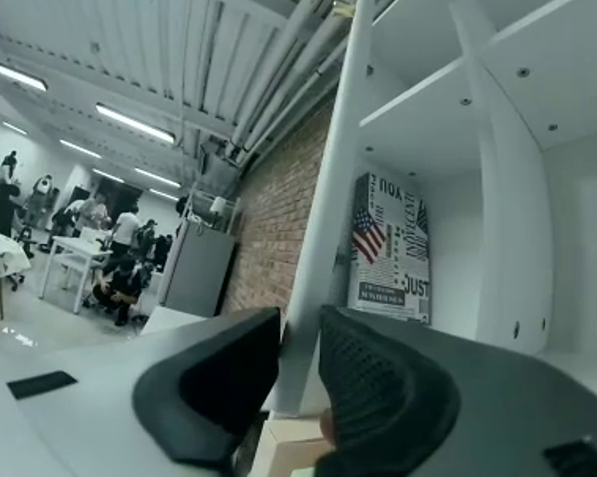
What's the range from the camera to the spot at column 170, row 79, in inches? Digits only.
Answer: 82.0
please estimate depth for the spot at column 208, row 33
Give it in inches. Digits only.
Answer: 56.2
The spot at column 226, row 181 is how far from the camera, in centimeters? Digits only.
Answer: 404.5
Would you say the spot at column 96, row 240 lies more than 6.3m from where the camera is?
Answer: No.
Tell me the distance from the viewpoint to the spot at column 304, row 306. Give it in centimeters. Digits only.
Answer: 11.6
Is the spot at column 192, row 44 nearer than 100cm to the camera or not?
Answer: No.
